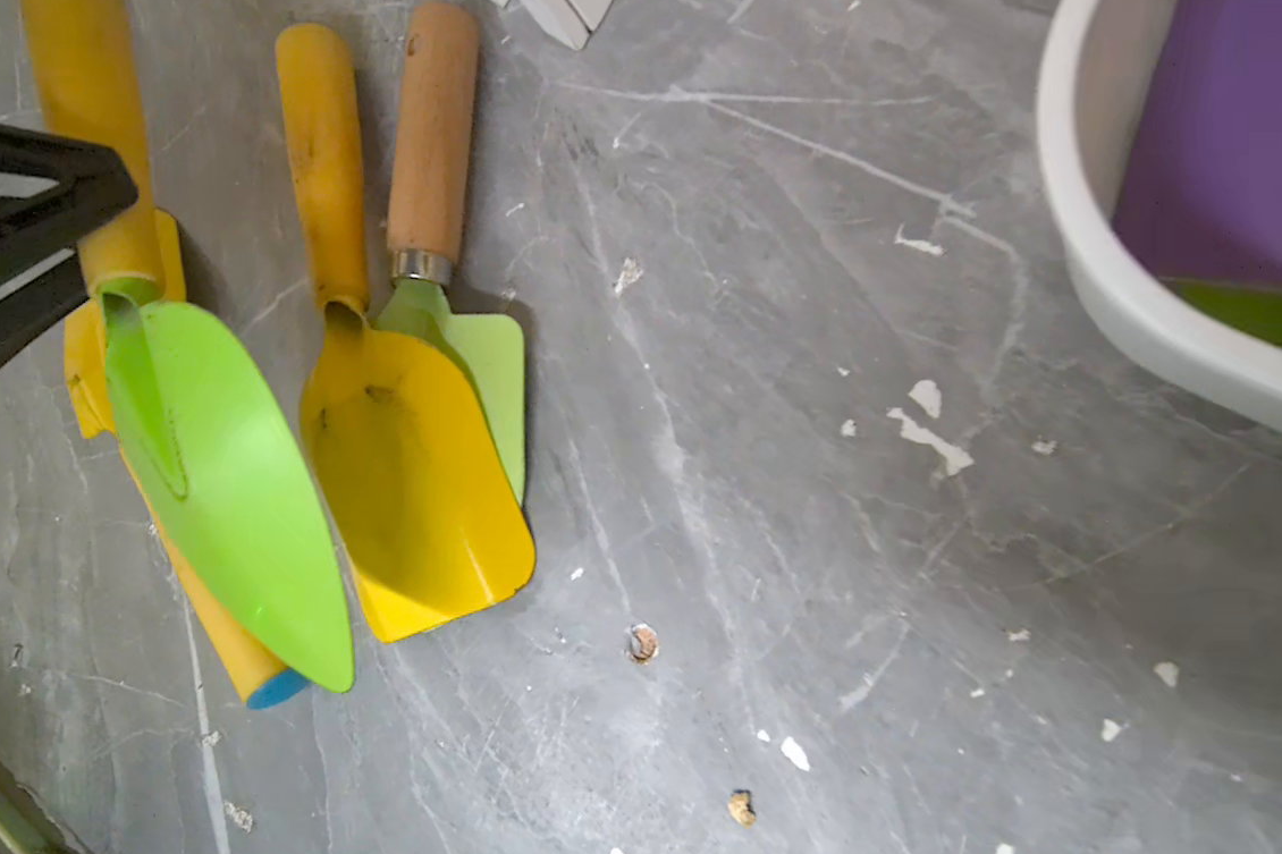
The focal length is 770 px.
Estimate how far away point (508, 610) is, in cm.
24.2
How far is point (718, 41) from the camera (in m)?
0.23
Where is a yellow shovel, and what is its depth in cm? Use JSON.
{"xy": [394, 425], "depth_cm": 23.4}
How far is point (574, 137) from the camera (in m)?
0.25
